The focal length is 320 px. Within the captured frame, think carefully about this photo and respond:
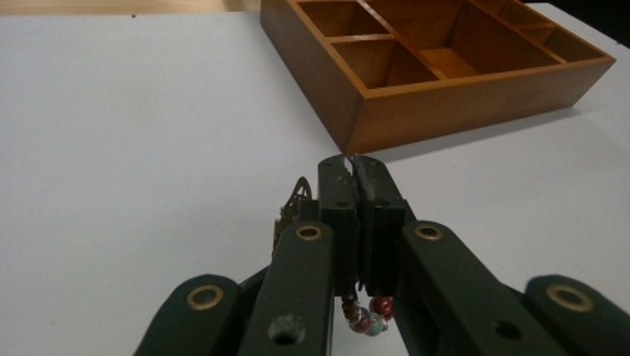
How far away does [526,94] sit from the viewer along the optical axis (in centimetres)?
25.7

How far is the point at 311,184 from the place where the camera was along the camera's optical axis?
201mm

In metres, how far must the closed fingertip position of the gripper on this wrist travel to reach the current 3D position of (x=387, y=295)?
0.038

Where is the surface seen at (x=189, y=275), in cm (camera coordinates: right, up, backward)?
(-6.0, -4.7, -15.4)

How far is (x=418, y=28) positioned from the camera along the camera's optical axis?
320mm

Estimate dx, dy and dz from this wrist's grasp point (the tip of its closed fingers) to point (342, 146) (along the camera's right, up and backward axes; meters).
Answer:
(0.009, 0.028, -0.108)

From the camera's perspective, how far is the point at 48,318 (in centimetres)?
13.4

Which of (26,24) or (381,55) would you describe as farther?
(26,24)

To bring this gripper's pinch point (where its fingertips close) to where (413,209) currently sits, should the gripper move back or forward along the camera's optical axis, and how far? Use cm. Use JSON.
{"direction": "forward", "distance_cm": 8.8}

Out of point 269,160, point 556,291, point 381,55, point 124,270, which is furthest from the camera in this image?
point 381,55

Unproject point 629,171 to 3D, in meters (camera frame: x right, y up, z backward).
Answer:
(0.256, 0.005, -0.259)

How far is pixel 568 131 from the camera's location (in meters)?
0.285

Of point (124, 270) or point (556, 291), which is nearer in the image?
point (556, 291)

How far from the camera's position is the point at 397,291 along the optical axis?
3.16 inches

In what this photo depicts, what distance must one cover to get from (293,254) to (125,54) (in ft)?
0.900

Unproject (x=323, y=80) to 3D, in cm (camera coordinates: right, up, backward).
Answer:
(0.7, 6.7, -22.5)

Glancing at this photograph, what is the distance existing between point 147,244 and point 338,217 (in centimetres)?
12.3

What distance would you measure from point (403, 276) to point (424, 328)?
0.041ft

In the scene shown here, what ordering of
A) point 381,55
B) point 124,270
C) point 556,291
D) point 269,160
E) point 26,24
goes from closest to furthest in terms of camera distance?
point 556,291 → point 124,270 → point 269,160 → point 381,55 → point 26,24

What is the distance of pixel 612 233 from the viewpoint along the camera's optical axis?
211mm

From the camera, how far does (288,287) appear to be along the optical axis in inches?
2.26

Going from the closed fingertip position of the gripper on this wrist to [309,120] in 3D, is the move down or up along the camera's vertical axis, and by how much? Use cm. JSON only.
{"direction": "up", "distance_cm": 4.9}

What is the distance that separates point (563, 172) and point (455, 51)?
169 mm

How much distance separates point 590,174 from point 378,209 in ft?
0.863

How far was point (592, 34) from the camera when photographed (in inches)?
17.70

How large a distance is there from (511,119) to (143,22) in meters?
0.348

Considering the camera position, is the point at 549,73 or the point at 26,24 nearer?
the point at 549,73
